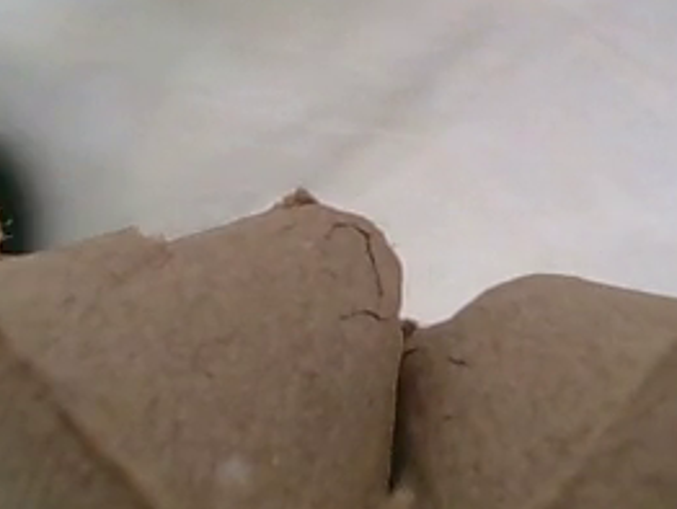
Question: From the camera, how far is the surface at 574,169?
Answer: 278 millimetres, roughly.

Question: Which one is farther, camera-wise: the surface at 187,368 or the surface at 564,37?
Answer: It would be the surface at 564,37.

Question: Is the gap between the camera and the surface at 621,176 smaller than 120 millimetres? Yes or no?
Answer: No.

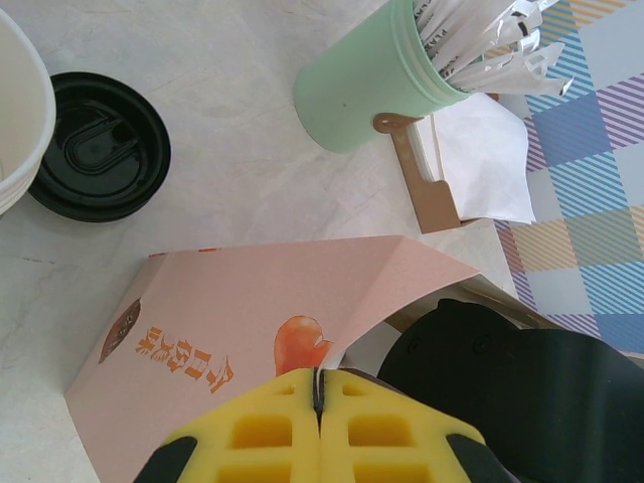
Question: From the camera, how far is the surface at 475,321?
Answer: 115 millimetres, roughly.

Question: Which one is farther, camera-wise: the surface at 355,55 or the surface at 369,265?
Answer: It would be the surface at 355,55.

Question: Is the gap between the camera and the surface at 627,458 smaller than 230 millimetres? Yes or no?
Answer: Yes.

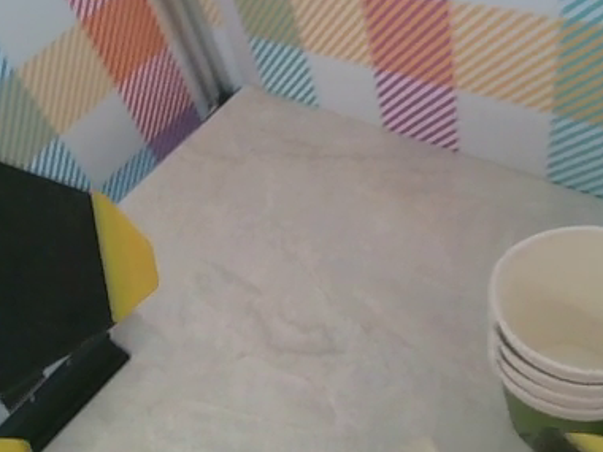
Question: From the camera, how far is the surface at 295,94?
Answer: 723 millimetres, roughly.

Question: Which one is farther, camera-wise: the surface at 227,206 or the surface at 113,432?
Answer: It would be the surface at 227,206.

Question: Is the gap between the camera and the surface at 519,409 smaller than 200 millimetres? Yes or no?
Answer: No.

